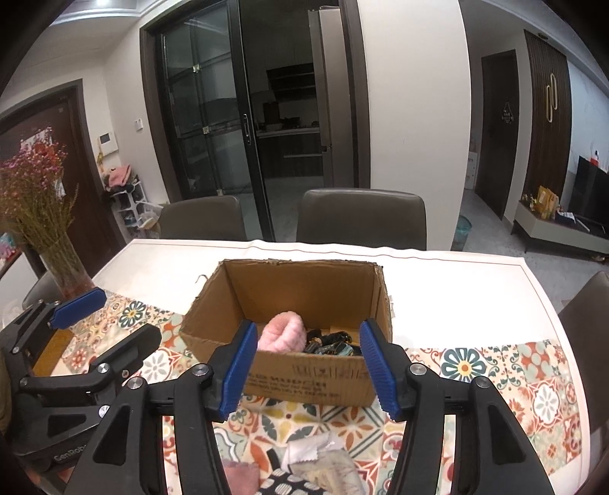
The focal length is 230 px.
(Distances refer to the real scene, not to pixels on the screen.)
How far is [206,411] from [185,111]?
1902mm

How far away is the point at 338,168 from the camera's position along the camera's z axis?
1.490m

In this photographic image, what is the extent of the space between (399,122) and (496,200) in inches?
85.97

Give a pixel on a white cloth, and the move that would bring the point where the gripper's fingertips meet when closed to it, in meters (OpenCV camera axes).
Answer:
[308,451], offset (0.000, 0.197, 0.091)

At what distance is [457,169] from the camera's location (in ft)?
3.539

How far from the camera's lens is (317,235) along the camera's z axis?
68.0 centimetres

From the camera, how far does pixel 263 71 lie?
8.272 feet

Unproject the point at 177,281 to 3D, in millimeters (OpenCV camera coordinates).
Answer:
(-345, 52, 554)

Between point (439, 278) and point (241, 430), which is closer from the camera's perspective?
point (241, 430)

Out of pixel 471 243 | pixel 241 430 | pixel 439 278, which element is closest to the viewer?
pixel 241 430

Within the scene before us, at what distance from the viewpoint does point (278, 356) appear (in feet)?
0.681

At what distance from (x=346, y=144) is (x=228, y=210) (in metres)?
1.004

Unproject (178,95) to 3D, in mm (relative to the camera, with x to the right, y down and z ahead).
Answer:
(-962, -1234, 1209)

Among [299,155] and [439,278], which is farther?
[299,155]

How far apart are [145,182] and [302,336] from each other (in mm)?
2036

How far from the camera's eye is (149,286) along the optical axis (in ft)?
1.799

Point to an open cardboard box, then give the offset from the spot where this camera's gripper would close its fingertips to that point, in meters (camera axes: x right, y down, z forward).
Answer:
[316,385], offset (0.008, 0.100, 0.108)

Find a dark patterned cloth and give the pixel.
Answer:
[331,343]

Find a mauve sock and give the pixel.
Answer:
(240, 476)

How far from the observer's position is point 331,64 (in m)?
1.047

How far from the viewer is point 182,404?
0.200 ft
